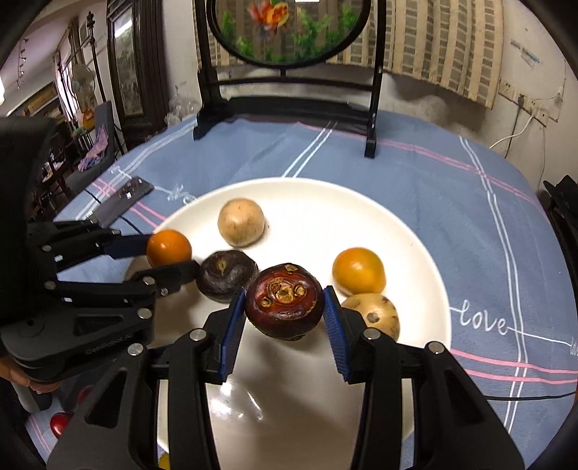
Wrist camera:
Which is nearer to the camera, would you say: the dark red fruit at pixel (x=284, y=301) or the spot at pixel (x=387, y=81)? The dark red fruit at pixel (x=284, y=301).
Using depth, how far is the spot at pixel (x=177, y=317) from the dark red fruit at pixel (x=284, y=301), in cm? Roughly 10.8 centimetres.
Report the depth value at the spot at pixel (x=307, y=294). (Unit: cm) Roughly 10.5 centimetres.
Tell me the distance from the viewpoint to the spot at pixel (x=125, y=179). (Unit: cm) Roughly 30.8 centimetres.
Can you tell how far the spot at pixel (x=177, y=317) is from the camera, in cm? Roughly 15.7 centimetres.
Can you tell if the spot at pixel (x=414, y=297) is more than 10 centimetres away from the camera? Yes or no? Yes.
